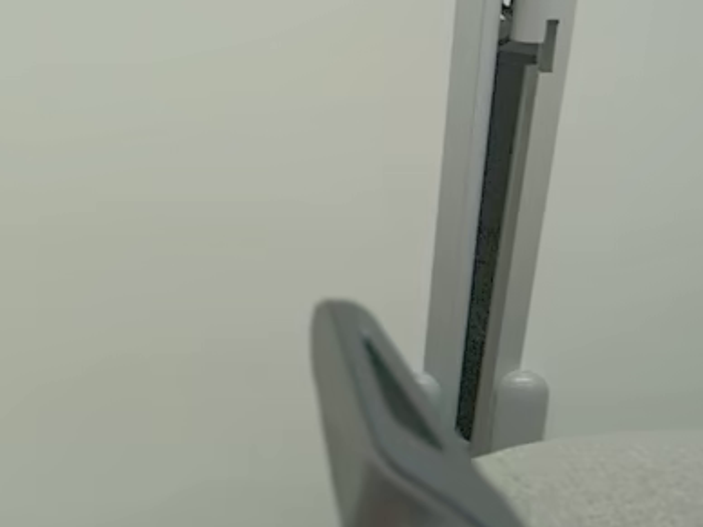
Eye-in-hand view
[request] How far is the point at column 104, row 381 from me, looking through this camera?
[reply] It's about 66.3 cm away.
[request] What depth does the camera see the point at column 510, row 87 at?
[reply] It's about 64.9 cm away.
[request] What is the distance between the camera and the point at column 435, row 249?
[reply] Approximately 67.7 cm.
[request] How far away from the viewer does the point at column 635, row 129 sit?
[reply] That's 66.8 cm.
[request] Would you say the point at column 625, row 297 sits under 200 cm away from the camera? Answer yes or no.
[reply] yes
